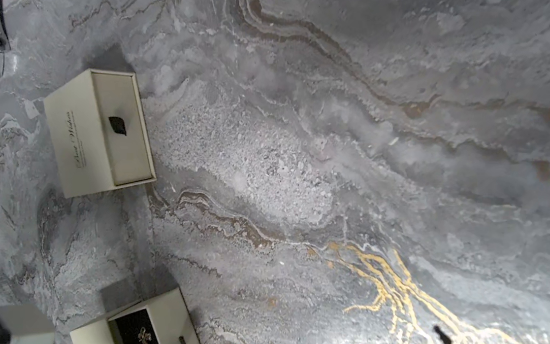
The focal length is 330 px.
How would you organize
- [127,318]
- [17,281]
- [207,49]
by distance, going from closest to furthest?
[207,49]
[127,318]
[17,281]

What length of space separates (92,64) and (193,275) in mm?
190

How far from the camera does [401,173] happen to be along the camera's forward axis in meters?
0.156

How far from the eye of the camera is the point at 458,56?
13.8 centimetres

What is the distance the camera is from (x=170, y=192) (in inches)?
10.01

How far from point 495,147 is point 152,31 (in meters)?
0.224

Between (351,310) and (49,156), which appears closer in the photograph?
(351,310)

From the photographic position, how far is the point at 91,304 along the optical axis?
1.166 ft

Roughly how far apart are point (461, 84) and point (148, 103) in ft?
0.686

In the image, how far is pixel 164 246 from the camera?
10.55 inches

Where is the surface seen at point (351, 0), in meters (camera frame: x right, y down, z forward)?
(0.037, -0.076, 0.159)

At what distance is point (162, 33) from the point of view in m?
0.235

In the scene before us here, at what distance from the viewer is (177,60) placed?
0.756ft

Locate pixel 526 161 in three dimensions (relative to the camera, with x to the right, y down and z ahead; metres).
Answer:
(0.099, -0.004, 0.130)

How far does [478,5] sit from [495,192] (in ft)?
0.231

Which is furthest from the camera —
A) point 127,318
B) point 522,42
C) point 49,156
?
point 49,156

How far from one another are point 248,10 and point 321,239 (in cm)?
12.9

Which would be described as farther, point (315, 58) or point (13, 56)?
point (13, 56)

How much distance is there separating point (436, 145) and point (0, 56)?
471 millimetres

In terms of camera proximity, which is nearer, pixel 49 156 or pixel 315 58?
pixel 315 58

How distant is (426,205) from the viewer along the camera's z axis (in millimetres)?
152

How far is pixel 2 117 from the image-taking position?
16.51 inches

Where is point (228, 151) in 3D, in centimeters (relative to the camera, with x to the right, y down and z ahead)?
(-3.0, -1.2, 21.5)
